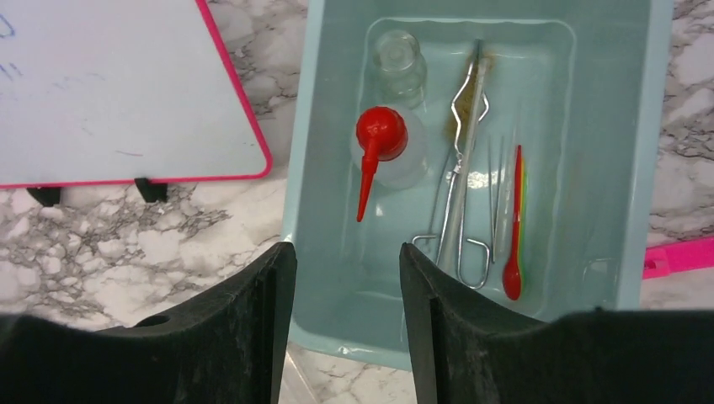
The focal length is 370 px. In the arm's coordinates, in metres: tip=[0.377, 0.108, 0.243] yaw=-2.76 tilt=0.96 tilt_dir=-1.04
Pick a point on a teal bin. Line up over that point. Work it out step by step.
Teal bin: pixel (576, 50)
Where the gripper would land: (403, 237)
Offset right in the picture ≈ 0.153 m
Offset up in the picture ≈ 0.155 m
Picture right, in the arm's axes = (cos(yaw), sin(yaw)) = (cos(-2.76), sin(-2.76)) = (-0.928, -0.372)
Picture up, in the arm's axes = (-sin(yaw), cos(yaw)) = (0.372, -0.928)
Move = offset right * picture right + offset up * picture up = 0.153 * (-0.928, -0.372) + 0.155 * (0.372, -0.928) = (-0.084, -0.201) m
New position = tip + move = (0.377, 0.108) + (-0.084, -0.201) = (0.293, -0.093) m
Length of the move = sqrt((-0.084)^2 + (-0.201)^2) = 0.218 m
Lined up to begin with (within 0.02 m)? 0.218 >= 0.02, so no
